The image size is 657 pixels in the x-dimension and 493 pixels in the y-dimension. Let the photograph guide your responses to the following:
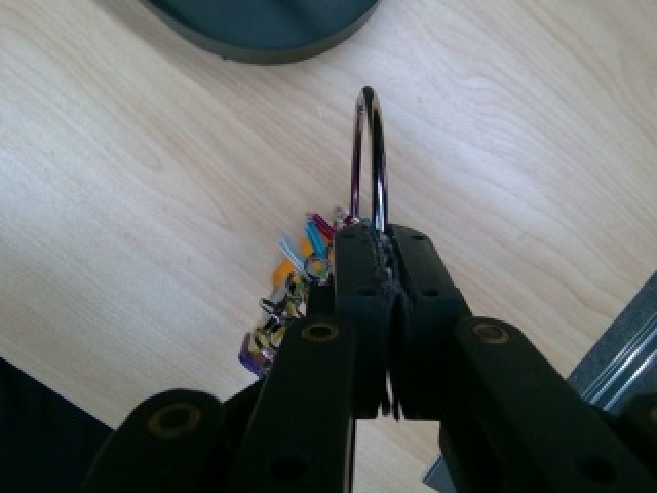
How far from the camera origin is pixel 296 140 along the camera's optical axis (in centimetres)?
24.8

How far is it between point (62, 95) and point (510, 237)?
261 mm

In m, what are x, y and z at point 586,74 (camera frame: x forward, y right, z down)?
(0.262, 0.155, -0.103)

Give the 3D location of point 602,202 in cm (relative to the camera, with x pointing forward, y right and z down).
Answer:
(27.4, 17.3, -2.8)

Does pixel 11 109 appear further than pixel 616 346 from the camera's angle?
No

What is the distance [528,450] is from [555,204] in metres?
0.257

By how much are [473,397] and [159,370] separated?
22.9 centimetres

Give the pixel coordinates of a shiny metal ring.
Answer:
(370, 155)

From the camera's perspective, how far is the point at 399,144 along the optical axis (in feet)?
0.835

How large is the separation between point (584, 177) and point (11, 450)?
0.395 m

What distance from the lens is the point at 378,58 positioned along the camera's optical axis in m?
0.247

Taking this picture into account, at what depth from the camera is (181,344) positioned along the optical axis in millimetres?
254

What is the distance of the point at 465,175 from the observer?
0.262 m

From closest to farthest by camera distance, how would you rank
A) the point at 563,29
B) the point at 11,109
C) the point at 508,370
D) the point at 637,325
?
the point at 508,370 → the point at 11,109 → the point at 563,29 → the point at 637,325

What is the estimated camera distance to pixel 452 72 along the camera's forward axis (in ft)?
0.830

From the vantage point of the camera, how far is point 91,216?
0.787 ft

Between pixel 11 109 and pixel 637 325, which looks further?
pixel 637 325

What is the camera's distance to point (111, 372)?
25.1 cm
